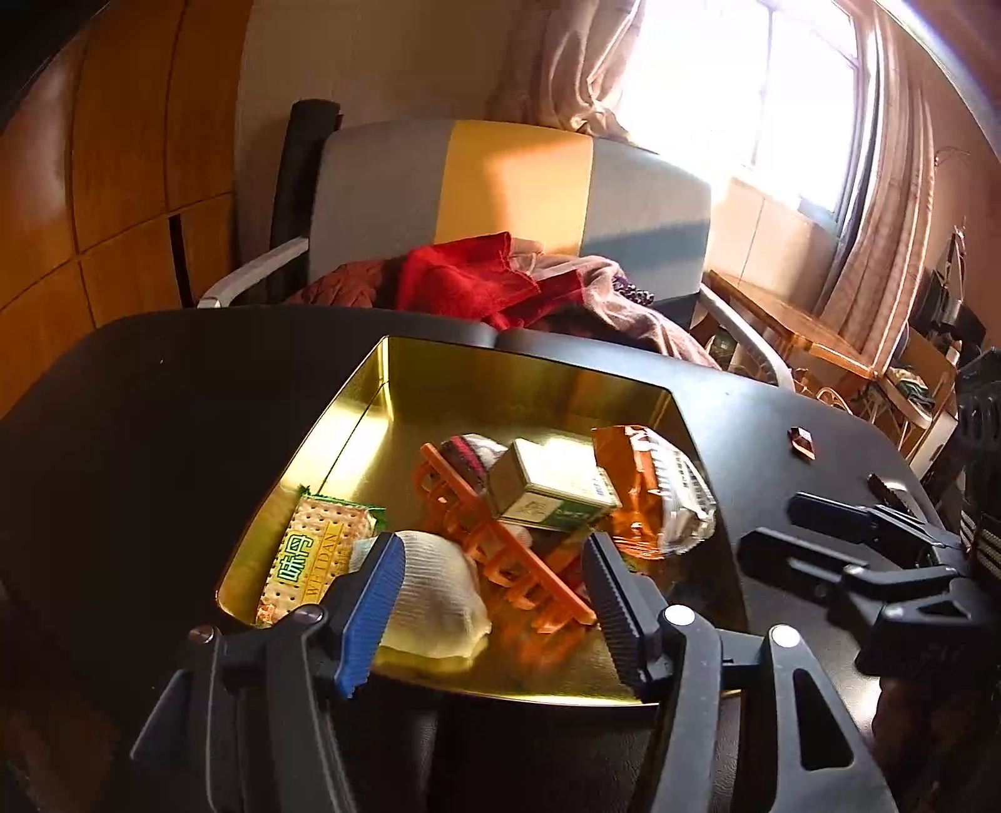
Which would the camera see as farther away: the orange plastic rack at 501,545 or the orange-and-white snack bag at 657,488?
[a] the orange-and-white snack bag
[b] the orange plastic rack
[a]
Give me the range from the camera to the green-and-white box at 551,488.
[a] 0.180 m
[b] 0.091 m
[a]
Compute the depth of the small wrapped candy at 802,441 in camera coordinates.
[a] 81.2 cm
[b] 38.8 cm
[b]
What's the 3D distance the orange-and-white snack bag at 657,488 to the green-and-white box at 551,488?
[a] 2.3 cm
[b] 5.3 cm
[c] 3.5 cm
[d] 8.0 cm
[d]
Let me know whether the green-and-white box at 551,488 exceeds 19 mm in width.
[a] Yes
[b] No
[a]
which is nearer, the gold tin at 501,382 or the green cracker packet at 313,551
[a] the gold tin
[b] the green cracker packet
[b]
